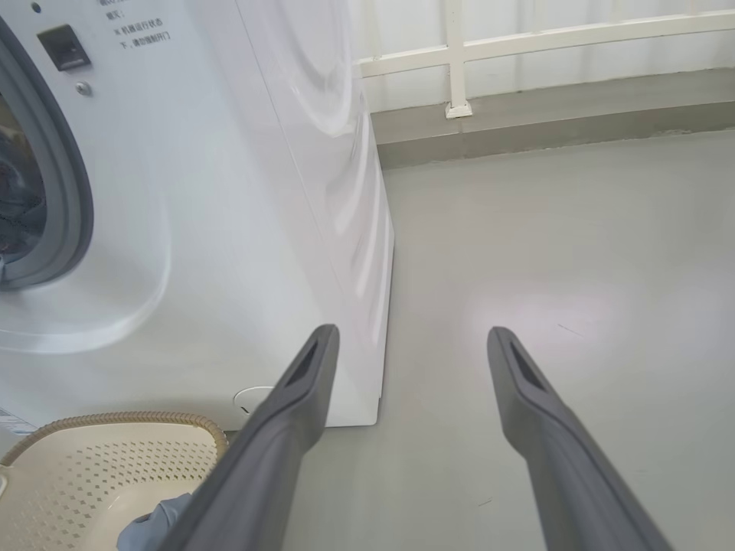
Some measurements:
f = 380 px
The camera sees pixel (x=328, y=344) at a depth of 9 cm.
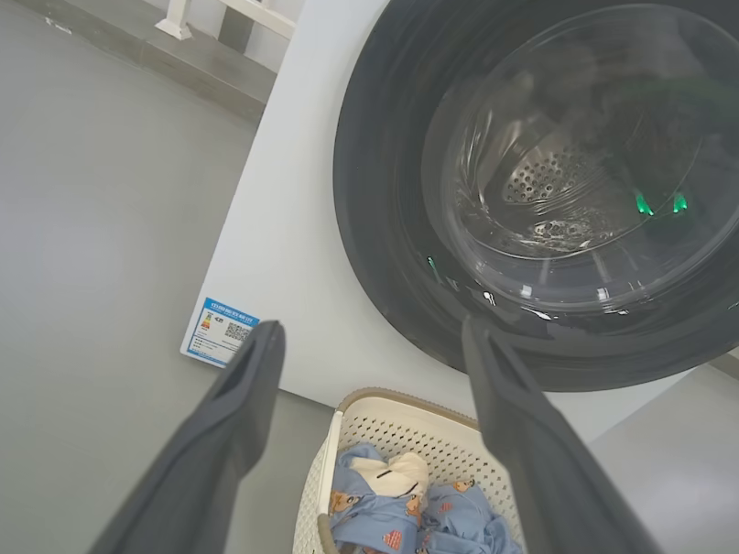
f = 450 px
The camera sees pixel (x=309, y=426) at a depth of 61 cm.
